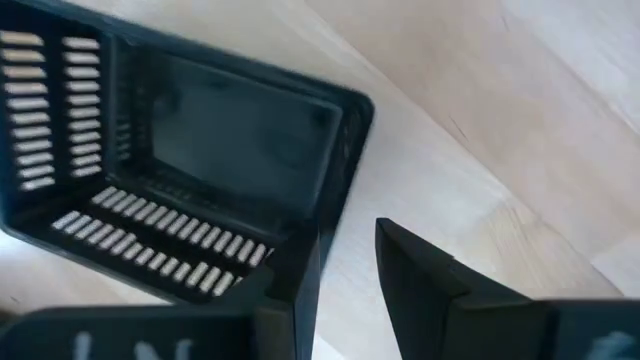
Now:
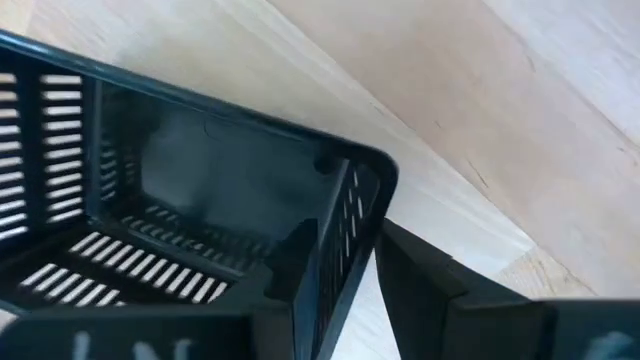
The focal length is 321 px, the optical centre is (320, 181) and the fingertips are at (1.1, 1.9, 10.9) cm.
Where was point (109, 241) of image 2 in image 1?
[125, 195]
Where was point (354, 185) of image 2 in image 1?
[344, 136]
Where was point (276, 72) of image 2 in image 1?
[275, 33]
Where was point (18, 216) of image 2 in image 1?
[46, 168]
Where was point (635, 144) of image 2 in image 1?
[597, 95]
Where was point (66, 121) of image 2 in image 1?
[86, 83]
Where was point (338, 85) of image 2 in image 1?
[330, 45]
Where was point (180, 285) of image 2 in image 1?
[190, 233]
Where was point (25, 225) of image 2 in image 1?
[52, 177]
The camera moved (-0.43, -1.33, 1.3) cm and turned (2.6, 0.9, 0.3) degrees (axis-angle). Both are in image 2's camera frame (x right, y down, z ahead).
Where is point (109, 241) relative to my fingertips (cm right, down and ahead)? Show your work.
Same point in image 1: (125, 195)
Lens distortion: small
Corrected for the turn = (125, 195) rotated by (-2.6, -0.9, -0.3) degrees = (118, 211)
Parallax in y = 211 - 241 = -30 px
Pixels from centre = 211 - 181 = 30 px
Depth = (focal length * move down - pixels from centre * move ahead) / parallax = (321 * (-1.33) - 30 * 1.3) / (-30) = (-426.93 - 39) / (-30) = -465.93 / (-30) = 15.5 cm
Right of the camera = (x - centre x) * depth / focal length = (109 - 320) * 15.5 / 321 = -10.2 cm
Down from the camera = (y - centre y) * depth / focal length = (241 - 181) * 15.5 / 321 = 2.9 cm
Offset = (right, down, depth) - fingertips = (-10.2, 2.9, 15.5) - (1.1, 1.9, 10.9) = (-11.3, 1.0, 4.6) cm
Would the fingertips close on that exact spot? no
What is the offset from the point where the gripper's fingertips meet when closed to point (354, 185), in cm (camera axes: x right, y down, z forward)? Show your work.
Same point in image 1: (344, 136)
Lens distortion: small
Corrected for the turn = (344, 136) rotated by (-2.6, -0.9, -0.3) degrees = (339, 151)
Parallax in y = 151 - 185 = -34 px
Pixels from centre = 151 - 181 = -30 px
Depth = (focal length * move down - pixels from centre * move ahead) / parallax = (321 * (-1.33) - (-30) * 1.3) / (-34) = (-426.93 - (-39)) / (-34) = -387.93 / (-34) = 11.4 cm
Right of the camera = (x - centre x) * depth / focal length = (354 - 320) * 11.4 / 321 = 1.2 cm
Down from the camera = (y - centre y) * depth / focal length = (185 - 181) * 11.4 / 321 = 0.1 cm
Offset = (right, down, depth) - fingertips = (1.2, 0.1, 11.4) - (1.1, 1.9, 10.9) = (0.1, -1.8, 0.5) cm
Would the fingertips close on that exact spot? maybe
